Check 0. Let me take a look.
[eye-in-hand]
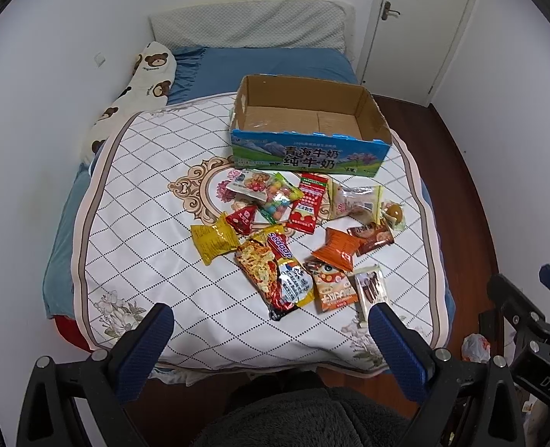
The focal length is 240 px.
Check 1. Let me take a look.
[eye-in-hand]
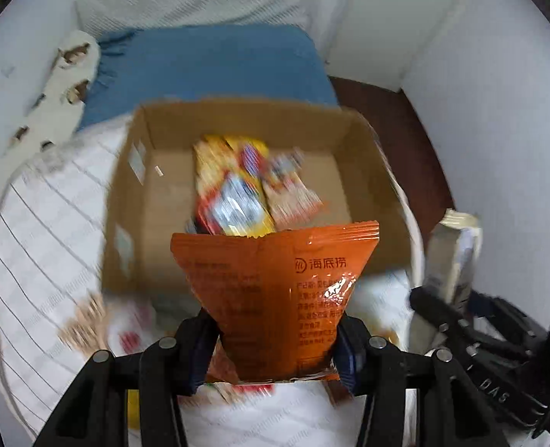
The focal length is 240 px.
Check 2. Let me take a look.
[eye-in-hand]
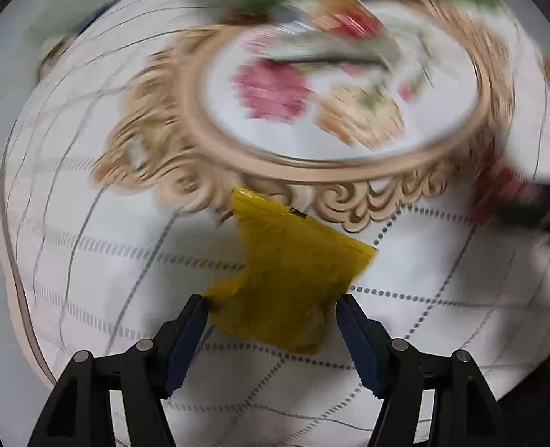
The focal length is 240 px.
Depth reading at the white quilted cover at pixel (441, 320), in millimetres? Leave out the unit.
115
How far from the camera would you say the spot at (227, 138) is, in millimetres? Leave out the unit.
125
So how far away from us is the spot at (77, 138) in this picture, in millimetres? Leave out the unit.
131
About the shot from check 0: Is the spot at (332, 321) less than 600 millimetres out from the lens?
Yes.
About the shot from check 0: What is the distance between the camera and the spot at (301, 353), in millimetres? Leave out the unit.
351
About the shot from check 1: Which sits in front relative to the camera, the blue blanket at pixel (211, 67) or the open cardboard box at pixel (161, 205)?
open cardboard box
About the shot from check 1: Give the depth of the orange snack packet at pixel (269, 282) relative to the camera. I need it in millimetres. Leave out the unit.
82
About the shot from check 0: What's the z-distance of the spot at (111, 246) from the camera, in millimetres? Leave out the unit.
381
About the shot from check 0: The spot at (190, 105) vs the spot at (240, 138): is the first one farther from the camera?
Yes.
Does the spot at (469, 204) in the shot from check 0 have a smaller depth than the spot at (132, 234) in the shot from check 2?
No.
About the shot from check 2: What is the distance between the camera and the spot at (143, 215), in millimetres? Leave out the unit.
129
